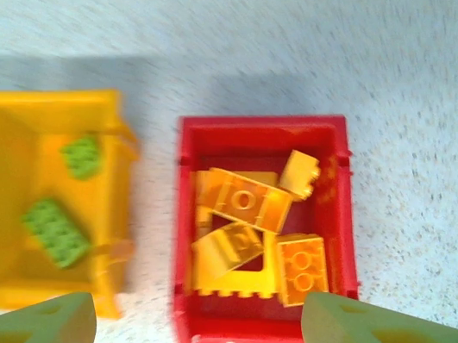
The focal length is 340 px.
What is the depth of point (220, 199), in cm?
24.5
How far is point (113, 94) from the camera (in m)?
0.26
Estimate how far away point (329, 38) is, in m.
0.33
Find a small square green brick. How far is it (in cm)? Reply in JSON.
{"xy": [81, 154], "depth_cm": 31.3}
